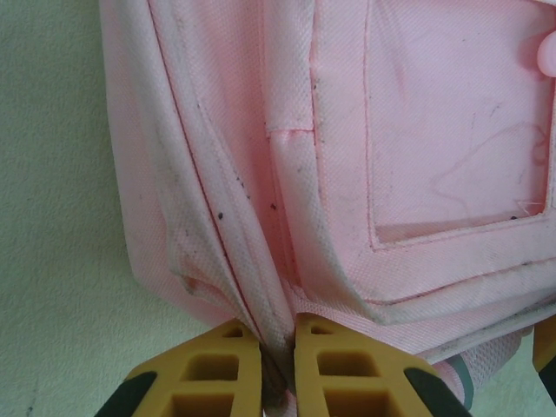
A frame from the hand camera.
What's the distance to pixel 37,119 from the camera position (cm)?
11.9 centimetres.
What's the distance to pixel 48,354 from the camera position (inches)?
4.5 inches.
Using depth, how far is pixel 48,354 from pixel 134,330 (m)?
0.028 metres.
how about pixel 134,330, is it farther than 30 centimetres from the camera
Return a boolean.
False
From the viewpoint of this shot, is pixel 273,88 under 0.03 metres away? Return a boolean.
False
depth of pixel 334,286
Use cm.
8.3 centimetres.
